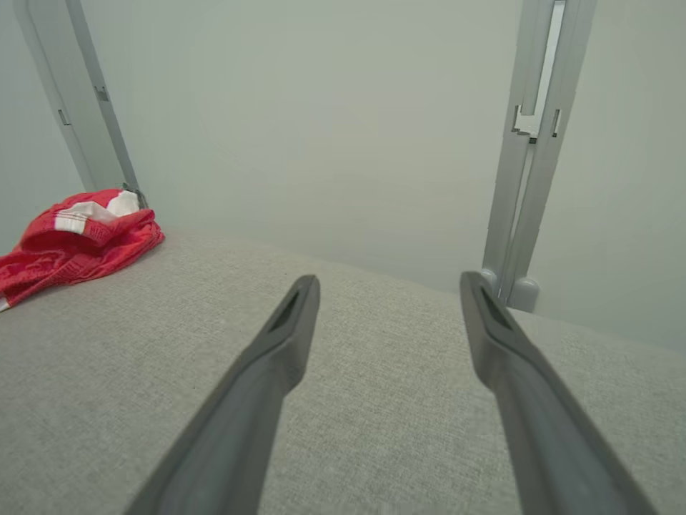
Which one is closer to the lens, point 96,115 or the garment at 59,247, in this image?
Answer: The garment at 59,247
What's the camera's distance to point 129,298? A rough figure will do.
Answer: ~0.34 m
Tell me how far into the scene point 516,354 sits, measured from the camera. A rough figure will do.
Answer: ~0.07 m
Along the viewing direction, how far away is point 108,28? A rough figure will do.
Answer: ~0.83 m
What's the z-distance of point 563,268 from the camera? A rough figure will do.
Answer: ~0.52 m
